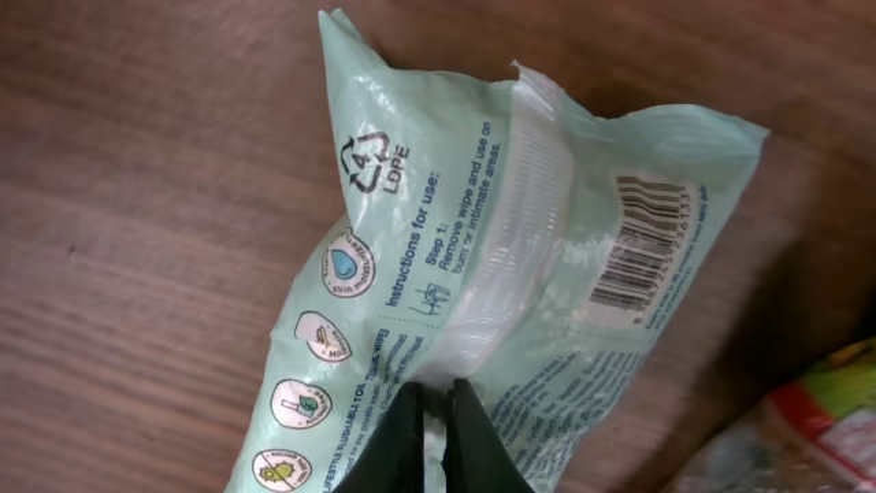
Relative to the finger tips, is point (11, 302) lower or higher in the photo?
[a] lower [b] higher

b

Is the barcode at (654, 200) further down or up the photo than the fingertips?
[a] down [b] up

b

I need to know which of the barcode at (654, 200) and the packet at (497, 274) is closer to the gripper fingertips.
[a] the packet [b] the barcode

a

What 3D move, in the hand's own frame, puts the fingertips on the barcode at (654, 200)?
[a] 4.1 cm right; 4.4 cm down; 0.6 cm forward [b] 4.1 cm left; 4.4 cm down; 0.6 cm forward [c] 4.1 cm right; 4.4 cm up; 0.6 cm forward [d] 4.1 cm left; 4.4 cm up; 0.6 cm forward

c

